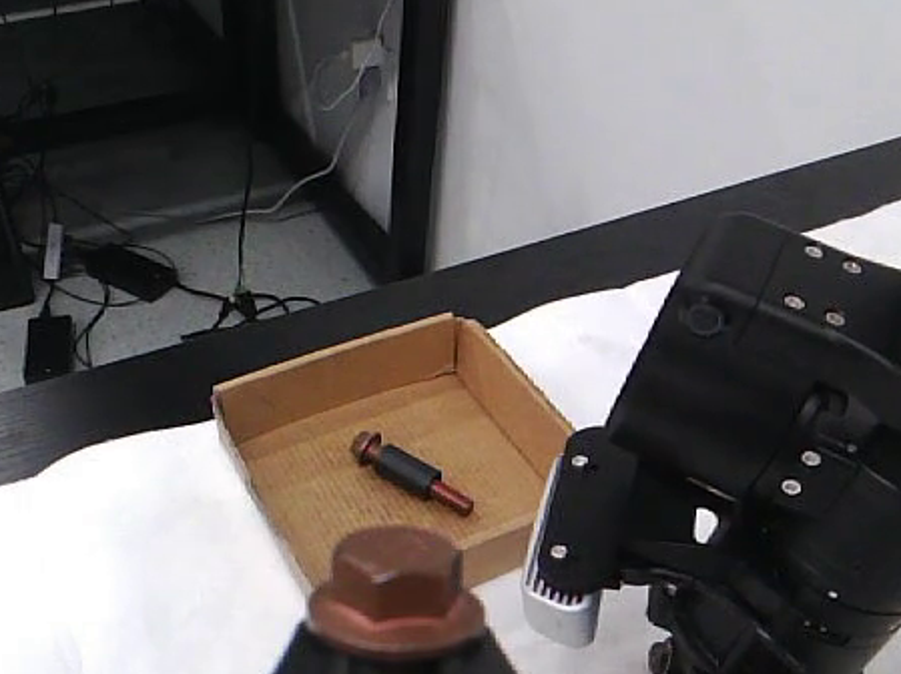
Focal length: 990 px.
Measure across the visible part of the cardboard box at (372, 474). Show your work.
Actual size ≈ 16.6 cm
Endpoints: (262, 510), (561, 415)
Size in pixels = sqrt((561 - 262)^2 + (510 - 415)^2) = 314 px
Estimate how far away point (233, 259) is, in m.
1.909
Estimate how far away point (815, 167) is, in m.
0.797
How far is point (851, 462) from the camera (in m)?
0.283
